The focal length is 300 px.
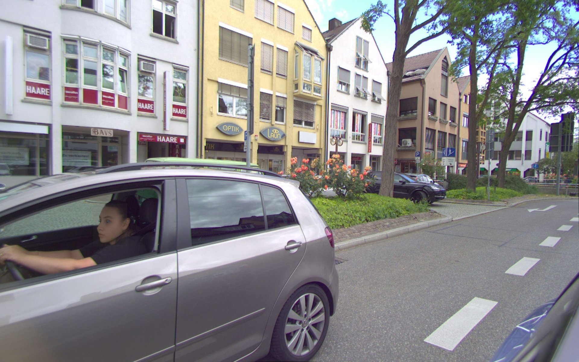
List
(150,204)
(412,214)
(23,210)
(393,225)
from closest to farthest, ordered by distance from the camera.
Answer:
(23,210), (150,204), (393,225), (412,214)

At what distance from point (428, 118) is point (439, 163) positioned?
6212mm

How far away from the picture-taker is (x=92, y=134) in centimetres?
1398

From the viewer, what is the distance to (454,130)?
38080mm

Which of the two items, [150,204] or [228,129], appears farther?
[228,129]

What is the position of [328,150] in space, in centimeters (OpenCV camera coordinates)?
(368, -227, 2573)

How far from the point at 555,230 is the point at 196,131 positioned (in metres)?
16.4

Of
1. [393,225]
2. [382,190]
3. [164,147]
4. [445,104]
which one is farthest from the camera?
[445,104]

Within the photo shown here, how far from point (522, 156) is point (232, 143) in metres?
57.2

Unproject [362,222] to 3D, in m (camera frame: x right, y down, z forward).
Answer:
(1.97, 1.12, 7.71)

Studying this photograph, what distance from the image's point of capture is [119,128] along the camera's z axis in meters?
15.2

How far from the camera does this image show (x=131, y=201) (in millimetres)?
2047

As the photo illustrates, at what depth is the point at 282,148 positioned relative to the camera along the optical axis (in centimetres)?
2277

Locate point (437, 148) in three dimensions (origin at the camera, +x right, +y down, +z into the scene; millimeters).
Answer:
(17634, -3254, 34753)

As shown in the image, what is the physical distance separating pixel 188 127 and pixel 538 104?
27058 mm

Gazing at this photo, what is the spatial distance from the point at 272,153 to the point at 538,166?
47.2 m

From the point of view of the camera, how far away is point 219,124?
18.7 meters

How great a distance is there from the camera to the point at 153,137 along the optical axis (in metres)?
16.3

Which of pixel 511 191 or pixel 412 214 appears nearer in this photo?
pixel 412 214

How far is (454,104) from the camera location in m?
38.0

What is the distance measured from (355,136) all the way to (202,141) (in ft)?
52.1

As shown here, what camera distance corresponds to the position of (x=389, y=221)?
8274 millimetres

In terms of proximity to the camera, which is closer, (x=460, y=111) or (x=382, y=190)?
(x=382, y=190)
